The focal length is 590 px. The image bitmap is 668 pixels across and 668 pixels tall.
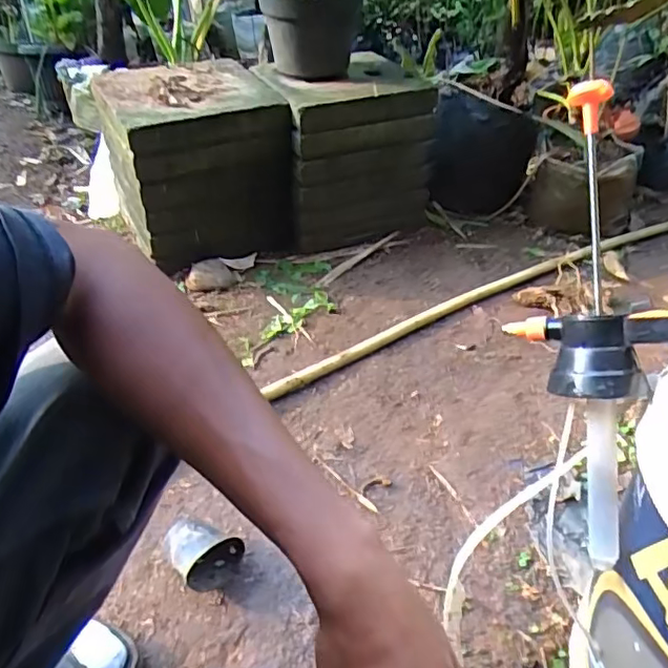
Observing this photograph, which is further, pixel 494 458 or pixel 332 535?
pixel 494 458

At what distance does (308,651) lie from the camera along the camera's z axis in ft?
2.107

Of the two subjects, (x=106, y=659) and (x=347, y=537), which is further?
(x=106, y=659)

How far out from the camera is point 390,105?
3.903 feet

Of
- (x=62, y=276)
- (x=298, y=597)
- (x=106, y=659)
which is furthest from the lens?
(x=298, y=597)

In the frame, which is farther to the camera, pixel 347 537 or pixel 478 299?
pixel 478 299

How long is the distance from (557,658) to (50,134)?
2548 mm

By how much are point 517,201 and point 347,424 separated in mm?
864

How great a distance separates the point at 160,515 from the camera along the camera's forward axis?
31.09 inches

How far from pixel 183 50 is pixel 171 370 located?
5.875 ft

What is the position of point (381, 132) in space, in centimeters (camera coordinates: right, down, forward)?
(9.8, -41.1, 120.8)

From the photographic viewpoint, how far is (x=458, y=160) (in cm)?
137.8

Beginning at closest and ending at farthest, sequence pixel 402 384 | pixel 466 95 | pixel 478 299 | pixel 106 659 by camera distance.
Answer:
pixel 106 659
pixel 402 384
pixel 478 299
pixel 466 95

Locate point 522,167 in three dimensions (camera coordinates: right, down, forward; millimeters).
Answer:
(455, -402, 1425)

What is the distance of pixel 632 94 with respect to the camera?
2465mm

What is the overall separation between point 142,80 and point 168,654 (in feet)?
3.277

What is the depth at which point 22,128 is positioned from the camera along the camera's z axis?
8.251ft

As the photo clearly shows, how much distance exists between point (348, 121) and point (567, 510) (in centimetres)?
80.3

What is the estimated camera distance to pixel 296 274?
126.1 centimetres

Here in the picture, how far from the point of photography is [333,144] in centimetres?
117.3

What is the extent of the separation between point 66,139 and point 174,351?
7.866 ft

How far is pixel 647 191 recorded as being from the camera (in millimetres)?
1625

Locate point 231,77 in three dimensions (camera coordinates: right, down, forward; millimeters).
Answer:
(-206, -516, 1186)
